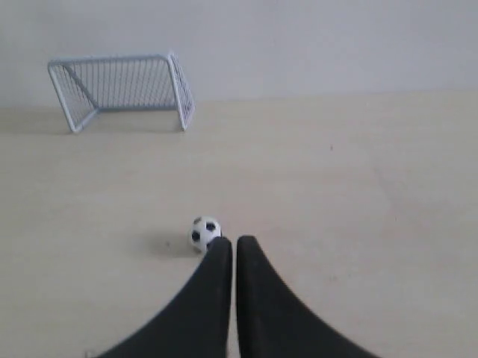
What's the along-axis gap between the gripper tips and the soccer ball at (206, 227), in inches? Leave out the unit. 9
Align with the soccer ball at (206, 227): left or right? left
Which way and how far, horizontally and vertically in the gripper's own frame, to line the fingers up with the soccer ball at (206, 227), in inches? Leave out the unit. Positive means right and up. (-1, -5)
